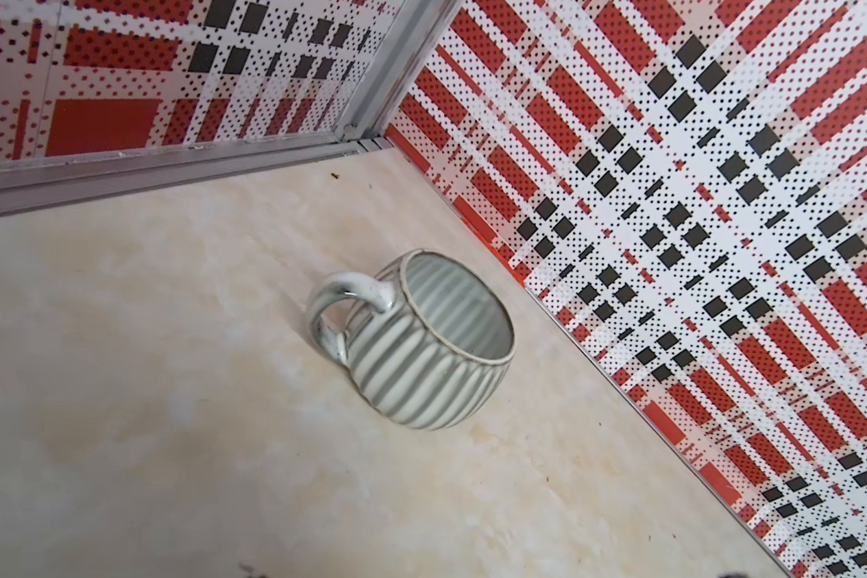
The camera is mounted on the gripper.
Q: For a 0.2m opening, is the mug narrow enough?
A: Yes.
